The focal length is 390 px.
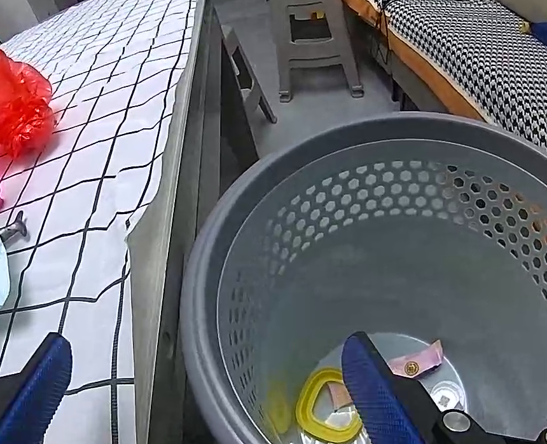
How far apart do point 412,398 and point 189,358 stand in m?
0.107

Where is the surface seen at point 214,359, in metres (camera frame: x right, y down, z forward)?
(-0.025, 0.060, 0.161)

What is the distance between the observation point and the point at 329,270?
0.330 m

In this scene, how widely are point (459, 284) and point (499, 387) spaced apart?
4.11 inches

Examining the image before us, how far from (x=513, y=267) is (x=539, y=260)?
0.093ft

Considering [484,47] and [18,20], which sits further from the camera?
[18,20]

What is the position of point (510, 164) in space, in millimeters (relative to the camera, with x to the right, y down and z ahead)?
(171, -42, 240)

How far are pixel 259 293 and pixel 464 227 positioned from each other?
176 mm

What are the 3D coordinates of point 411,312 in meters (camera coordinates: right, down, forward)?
(0.146, 0.091, 0.384)

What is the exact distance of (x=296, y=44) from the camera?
5.001 ft

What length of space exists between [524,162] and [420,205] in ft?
0.322

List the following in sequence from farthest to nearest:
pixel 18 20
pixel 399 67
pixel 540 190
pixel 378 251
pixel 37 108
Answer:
pixel 18 20 > pixel 399 67 > pixel 378 251 > pixel 37 108 > pixel 540 190

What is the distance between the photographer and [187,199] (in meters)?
0.236

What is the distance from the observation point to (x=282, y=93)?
167.1 cm

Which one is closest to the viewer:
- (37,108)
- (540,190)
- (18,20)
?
(540,190)

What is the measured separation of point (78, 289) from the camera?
168 millimetres

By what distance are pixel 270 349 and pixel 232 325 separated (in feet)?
0.298

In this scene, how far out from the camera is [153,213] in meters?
0.188

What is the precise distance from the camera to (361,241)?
12.89 inches

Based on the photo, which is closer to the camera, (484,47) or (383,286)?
(383,286)

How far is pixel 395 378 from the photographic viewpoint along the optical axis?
3.58 inches

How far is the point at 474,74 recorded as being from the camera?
78.7 centimetres

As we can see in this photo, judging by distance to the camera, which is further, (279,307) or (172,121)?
(279,307)
